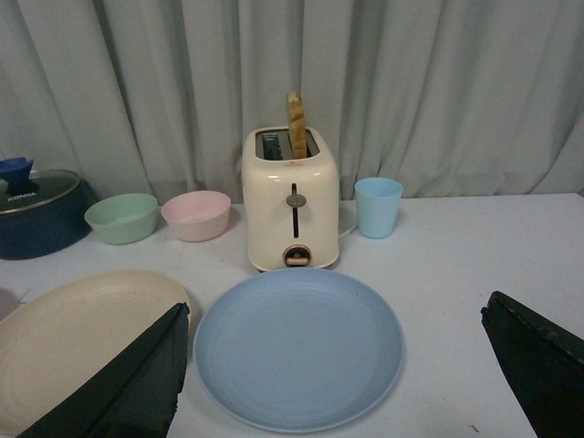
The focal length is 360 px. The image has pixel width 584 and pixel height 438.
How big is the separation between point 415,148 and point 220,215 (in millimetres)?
364

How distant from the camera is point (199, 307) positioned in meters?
0.473

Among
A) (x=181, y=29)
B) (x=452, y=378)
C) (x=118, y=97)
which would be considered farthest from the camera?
(x=118, y=97)

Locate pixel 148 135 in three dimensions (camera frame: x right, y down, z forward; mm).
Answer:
(-250, -153, 629)

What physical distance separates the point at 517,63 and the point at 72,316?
744 mm

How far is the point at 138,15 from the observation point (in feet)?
1.722

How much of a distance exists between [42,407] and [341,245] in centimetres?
42.5

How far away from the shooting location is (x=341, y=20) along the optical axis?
0.516 metres

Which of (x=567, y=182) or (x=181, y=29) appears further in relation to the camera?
(x=567, y=182)

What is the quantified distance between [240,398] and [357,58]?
1.668 ft

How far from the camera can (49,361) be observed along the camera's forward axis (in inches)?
15.60

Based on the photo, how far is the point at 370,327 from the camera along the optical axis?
1.375 feet

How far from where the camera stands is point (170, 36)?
53.8 centimetres

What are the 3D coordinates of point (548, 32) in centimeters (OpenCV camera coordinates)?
(38.9, -29.0, 54.7)

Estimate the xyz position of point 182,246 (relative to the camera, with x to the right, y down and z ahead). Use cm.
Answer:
(-17.9, 3.8, 59.5)

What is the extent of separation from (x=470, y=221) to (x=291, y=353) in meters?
0.424

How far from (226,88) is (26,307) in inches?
16.28

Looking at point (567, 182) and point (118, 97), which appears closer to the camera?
point (118, 97)

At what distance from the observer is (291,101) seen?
0.482 meters

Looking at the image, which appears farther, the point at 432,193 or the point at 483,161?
the point at 432,193

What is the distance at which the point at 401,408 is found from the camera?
0.340m

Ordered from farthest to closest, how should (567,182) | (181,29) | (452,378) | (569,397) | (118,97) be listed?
1. (567,182)
2. (118,97)
3. (181,29)
4. (452,378)
5. (569,397)

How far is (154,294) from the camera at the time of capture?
18.96 inches
